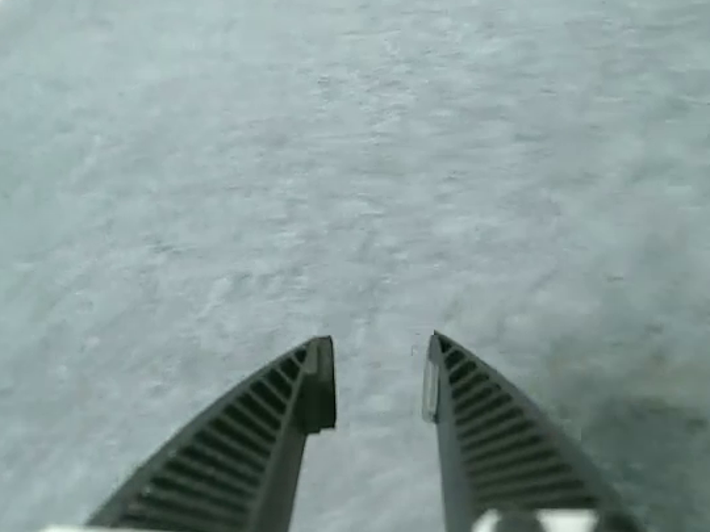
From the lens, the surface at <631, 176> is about 299 millimetres away.
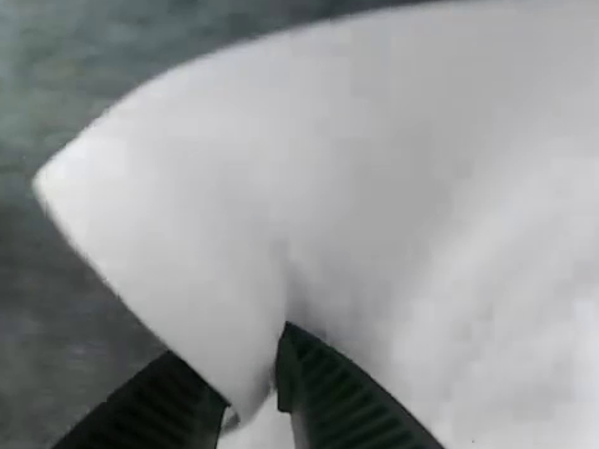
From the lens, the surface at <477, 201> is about 110 millimetres away.
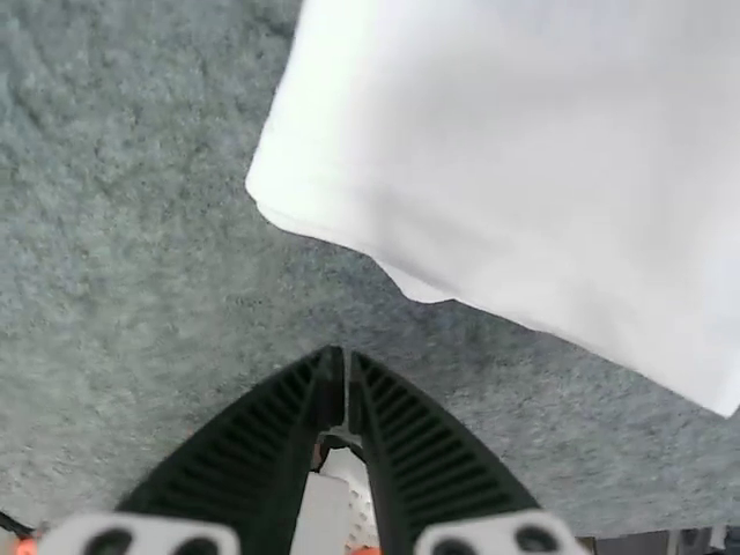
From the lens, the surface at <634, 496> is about 268 millimetres away.
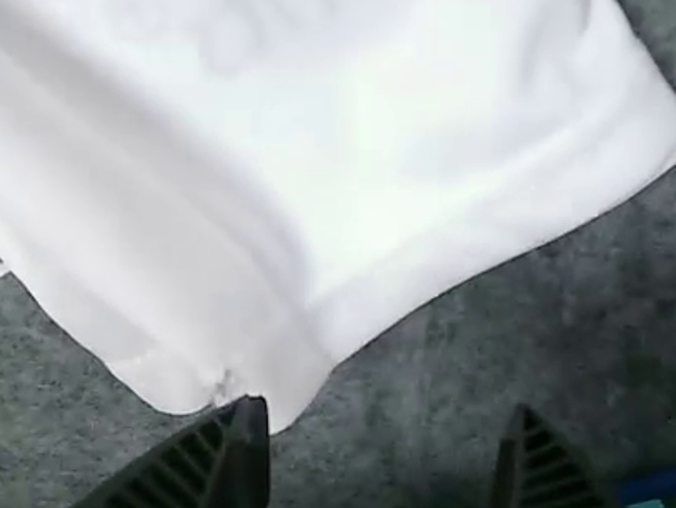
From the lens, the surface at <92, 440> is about 201 millimetres away.
